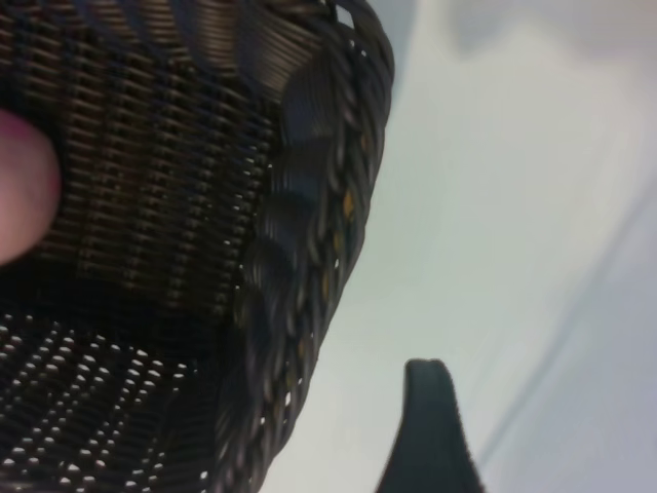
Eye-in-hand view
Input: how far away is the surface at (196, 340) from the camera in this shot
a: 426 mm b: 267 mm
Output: b
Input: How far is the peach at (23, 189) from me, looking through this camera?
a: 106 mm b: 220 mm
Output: b
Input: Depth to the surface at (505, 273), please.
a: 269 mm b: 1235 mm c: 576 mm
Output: a
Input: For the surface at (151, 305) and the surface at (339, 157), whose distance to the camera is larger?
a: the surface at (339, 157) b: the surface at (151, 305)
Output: b
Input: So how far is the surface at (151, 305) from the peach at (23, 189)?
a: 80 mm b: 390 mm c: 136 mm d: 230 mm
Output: a
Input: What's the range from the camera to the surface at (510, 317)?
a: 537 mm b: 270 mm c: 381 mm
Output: b
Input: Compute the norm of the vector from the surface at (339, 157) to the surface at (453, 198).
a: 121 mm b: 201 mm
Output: a
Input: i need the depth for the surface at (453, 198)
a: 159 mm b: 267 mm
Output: b
